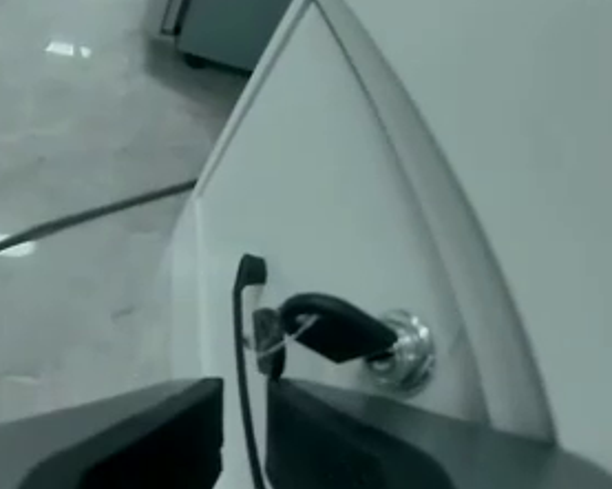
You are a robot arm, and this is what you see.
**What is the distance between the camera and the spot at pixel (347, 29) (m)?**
About 0.103 meters from the camera.

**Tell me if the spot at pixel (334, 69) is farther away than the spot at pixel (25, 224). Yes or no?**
no

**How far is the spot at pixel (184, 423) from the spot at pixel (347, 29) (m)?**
Straight line: 0.132 meters.

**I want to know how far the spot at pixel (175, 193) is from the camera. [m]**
0.343 meters.

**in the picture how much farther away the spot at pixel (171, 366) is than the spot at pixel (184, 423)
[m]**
The spot at pixel (171, 366) is farther by 0.183 meters.

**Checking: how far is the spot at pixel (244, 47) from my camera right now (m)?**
Around 0.443 meters.

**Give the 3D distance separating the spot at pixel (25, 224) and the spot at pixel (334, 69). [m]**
Roughly 0.295 meters in a straight line.

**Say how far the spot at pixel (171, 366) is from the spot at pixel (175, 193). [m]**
About 0.182 meters, straight-line.

